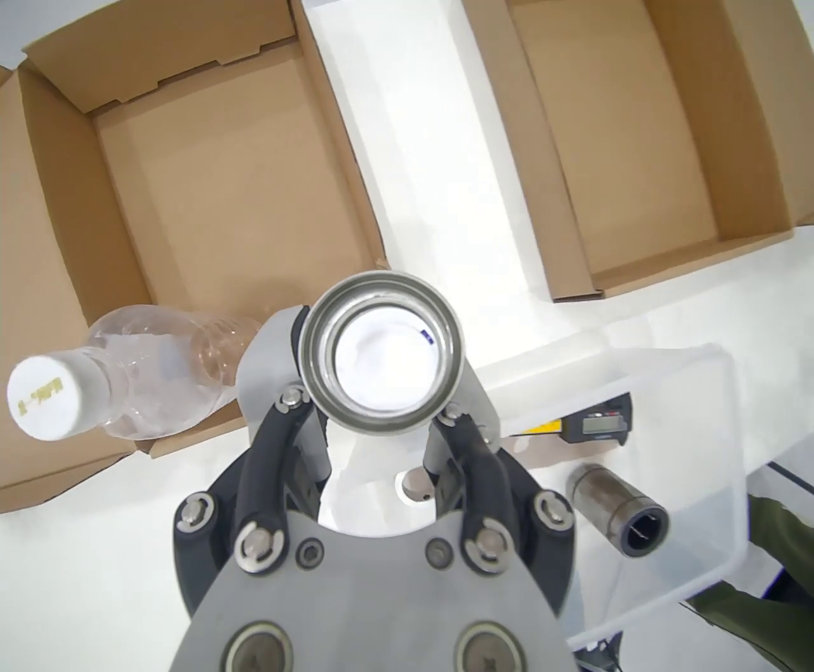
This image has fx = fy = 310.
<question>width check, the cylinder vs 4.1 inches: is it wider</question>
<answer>no</answer>
